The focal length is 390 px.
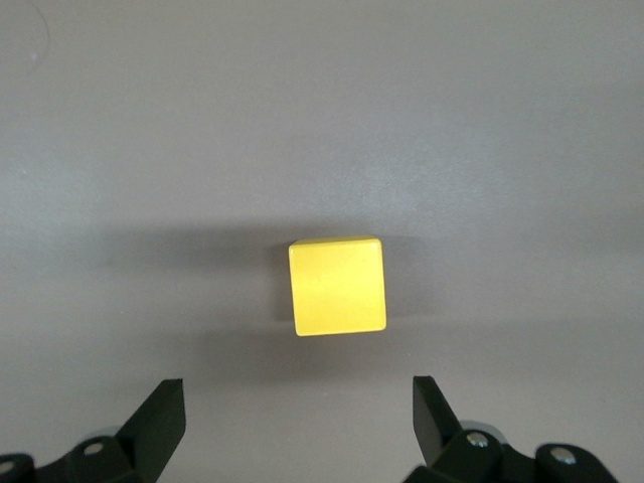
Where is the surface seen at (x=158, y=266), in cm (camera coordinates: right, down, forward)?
(-10.9, 1.5, 25.4)

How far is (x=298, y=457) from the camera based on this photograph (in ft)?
0.845

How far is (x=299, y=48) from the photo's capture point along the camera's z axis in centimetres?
24.4

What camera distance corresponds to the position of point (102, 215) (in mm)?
253

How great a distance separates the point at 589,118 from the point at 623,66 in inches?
1.43

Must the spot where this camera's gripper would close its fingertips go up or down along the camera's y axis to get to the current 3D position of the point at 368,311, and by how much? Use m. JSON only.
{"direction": "up", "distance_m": 0.025}

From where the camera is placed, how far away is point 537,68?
9.45 inches

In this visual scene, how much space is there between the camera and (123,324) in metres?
0.256

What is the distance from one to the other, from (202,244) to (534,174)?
21.6cm

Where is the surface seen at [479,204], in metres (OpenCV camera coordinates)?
(0.098, -0.024, 0.246)

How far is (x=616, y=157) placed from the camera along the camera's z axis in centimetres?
24.1

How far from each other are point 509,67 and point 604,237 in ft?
0.402

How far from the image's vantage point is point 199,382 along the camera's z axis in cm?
25.7

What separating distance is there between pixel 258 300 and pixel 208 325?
0.037 m

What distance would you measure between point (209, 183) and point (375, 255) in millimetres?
121

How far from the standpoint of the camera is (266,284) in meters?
0.252

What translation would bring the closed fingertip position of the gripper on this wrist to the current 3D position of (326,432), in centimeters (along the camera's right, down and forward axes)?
(1.2, 6.5, 9.2)

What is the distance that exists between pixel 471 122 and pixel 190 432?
10.74 inches

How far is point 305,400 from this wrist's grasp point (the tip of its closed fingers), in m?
0.102

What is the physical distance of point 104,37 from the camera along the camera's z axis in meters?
0.247

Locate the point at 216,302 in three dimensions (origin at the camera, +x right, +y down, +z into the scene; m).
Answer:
(-0.070, 0.039, 0.254)

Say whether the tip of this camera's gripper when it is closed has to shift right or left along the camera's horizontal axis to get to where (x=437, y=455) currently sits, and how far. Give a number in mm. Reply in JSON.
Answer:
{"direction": "right", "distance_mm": 42}
